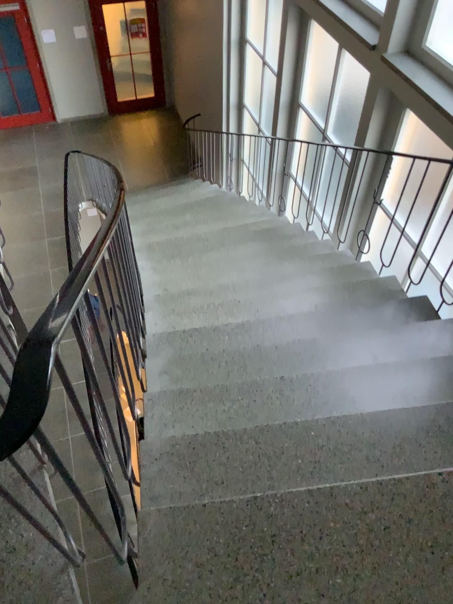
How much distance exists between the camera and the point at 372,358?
2301mm

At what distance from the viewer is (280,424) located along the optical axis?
71.7 inches

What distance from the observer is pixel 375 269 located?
359 cm

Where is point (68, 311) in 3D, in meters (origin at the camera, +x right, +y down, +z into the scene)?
(-0.30, 0.03, 0.97)

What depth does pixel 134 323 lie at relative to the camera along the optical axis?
203cm

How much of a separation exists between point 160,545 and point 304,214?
3830 millimetres

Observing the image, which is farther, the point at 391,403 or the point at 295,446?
the point at 391,403

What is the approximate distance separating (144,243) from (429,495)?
367cm

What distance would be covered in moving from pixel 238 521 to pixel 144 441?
0.52 meters

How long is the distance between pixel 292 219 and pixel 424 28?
7.07 feet

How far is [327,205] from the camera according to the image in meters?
4.43

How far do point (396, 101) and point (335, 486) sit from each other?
293 cm

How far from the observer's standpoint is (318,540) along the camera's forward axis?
53.7 inches

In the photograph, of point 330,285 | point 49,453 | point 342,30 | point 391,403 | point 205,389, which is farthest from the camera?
point 342,30

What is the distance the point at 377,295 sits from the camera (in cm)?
303

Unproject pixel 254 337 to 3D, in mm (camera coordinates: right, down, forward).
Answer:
(153, 217, 2602)

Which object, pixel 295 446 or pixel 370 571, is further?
pixel 295 446

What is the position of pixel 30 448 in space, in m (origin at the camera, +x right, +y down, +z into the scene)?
(-0.40, 0.32, 1.04)

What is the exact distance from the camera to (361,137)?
384 centimetres

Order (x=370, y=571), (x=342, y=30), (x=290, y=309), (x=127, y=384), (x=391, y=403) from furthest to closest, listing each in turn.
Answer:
(x=342, y=30)
(x=290, y=309)
(x=391, y=403)
(x=127, y=384)
(x=370, y=571)

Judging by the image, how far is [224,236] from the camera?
4.76 m

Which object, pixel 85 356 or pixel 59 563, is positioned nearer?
pixel 85 356

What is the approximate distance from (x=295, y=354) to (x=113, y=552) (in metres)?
1.44
